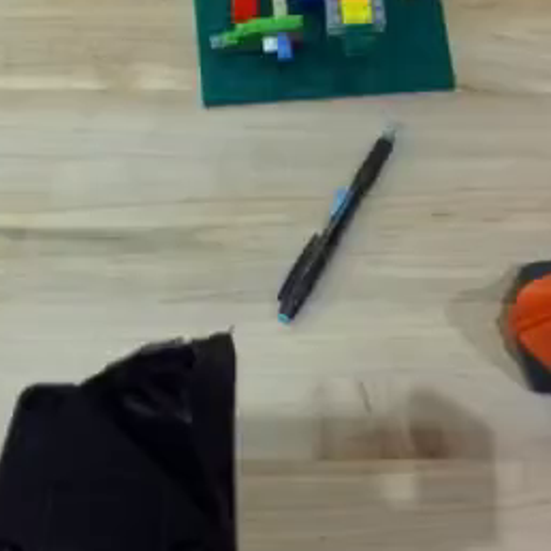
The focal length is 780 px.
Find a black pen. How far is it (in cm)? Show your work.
Pixel: (334, 227)
Edge pixels: (279, 318), (387, 131)
Apparent size = √((387 - 279)² + (318 - 131)²) = 216 px
True size ≈ 13.5 cm
Distance from the camera = focal length × true size / apparent size = 780 × 13.5 / 216 = 48.8 cm
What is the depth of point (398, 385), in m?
0.449
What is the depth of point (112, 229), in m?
0.470
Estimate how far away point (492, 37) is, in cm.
50.4
